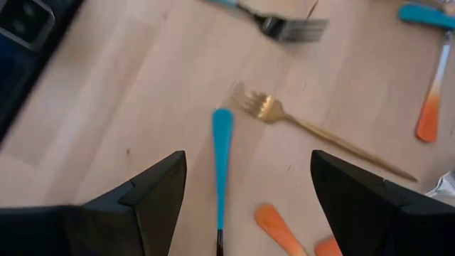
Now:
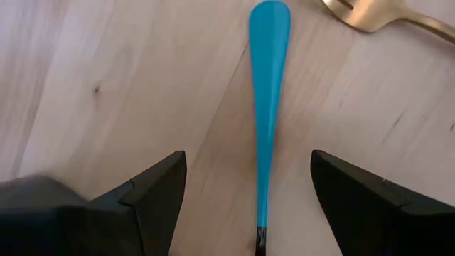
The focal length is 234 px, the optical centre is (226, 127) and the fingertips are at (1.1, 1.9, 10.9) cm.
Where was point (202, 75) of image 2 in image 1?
[186, 145]
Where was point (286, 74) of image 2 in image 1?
[232, 143]
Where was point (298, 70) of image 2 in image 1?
[238, 140]
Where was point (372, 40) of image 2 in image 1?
[273, 126]
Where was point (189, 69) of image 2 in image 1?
[179, 142]
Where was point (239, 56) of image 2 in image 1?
[206, 137]
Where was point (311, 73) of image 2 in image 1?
[244, 143]
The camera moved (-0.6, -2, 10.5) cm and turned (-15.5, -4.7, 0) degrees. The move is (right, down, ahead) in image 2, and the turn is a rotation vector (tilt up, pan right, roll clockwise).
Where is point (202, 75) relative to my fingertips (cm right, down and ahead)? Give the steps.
Match in image 1: (186, 145)
Lens distortion: small
With the camera's turn undone = (186, 145) rotated by (15.5, 4.7, 0) degrees = (205, 81)
Shift in y = 81 - 75 = 6 px, too small to triangulate
Estimated depth ≈ 12.2 cm
Right of the camera = (x - centre x) · depth / focal length = (202 - 226) · 12.2 / 234 = -1.3 cm
Down from the camera = (y - centre y) · depth / focal length = (75 - 127) · 12.2 / 234 = -2.7 cm
From the fingertips = (right, down, depth) - fingertips = (-1.3, -2.7, 12.2) - (1.1, 1.9, 10.9) = (-2.4, -4.6, 1.3) cm
If I closed now, would that point be between the fingertips? no
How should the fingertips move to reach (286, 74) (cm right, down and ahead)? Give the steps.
Match in image 1: (232, 143)
Lens distortion: small
With the camera's turn undone = (232, 143) rotated by (15.5, 4.7, 0) degrees = (252, 79)
Shift in x = 252 - 286 = -34 px
Pixels from centre = 252 - 226 = 26 px
Depth = (focal length · move right - pixels from centre · move ahead) / shift = (234 · (-0.6) - 26 · 10.5) / (-34) = (-140.4 - 273) / (-34) = -413.4 / (-34) = 12.2 cm
Right of the camera = (x - centre x) · depth / focal length = (286 - 226) · 12.2 / 234 = 3.1 cm
Down from the camera = (y - centre y) · depth / focal length = (74 - 127) · 12.2 / 234 = -2.8 cm
From the fingertips = (right, down, depth) - fingertips = (3.1, -2.8, 12.2) - (1.1, 1.9, 10.9) = (2.0, -4.7, 1.3) cm
If I closed now, would that point be between the fingertips? no
